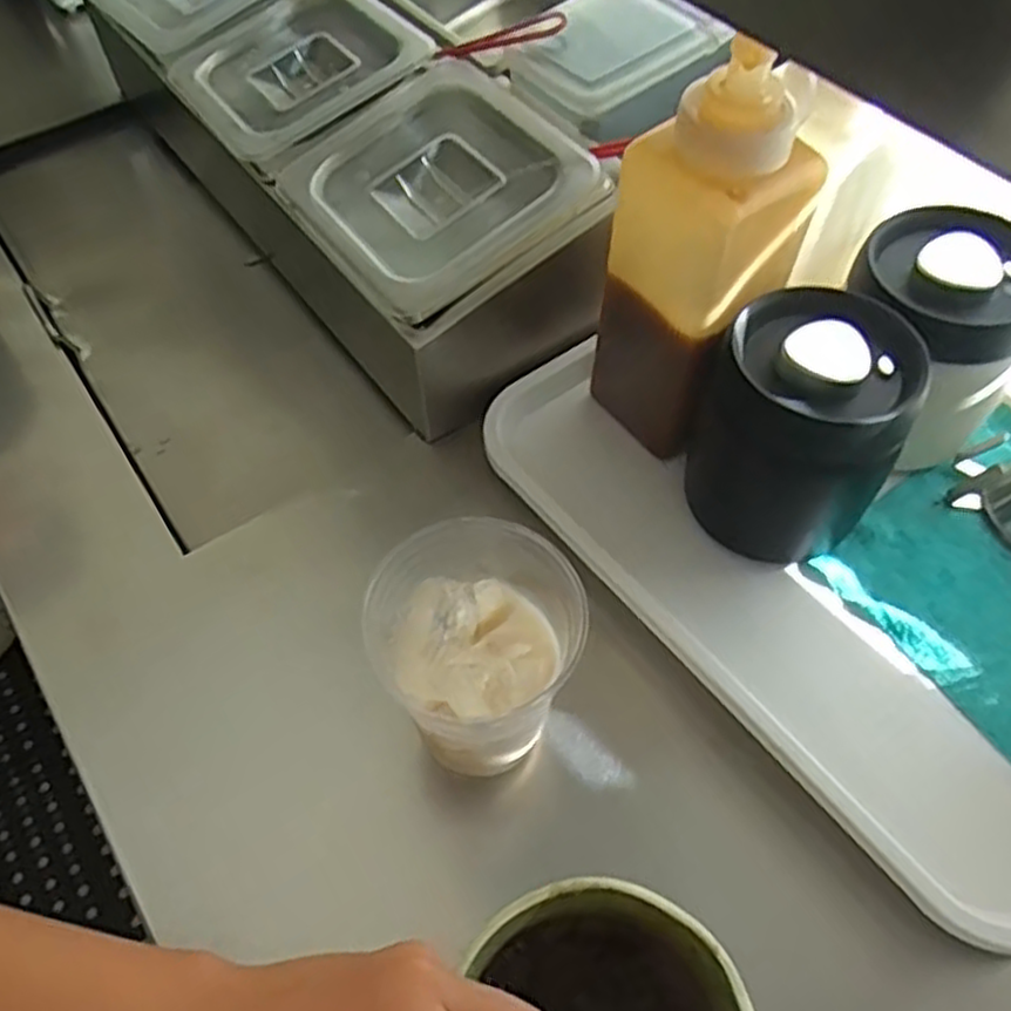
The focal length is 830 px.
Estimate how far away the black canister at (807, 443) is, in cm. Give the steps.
Edge pixels: (856, 294), (740, 555)
True size ≈ 16.1 cm
Size in pixels = √((856 - 740)² + (555 - 294)²) = 286 px
Distance = focal length · true size / size in pixels = 830 · 16.1 / 286 = 46.7 cm
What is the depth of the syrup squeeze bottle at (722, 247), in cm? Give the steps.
Edge pixels: (808, 74), (601, 406)
True size ≈ 22.1 cm
Size in pixels = √((808 - 601)² + (406 - 74)²) = 391 px
Distance = focal length · true size / size in pixels = 830 · 22.1 / 391 = 46.9 cm
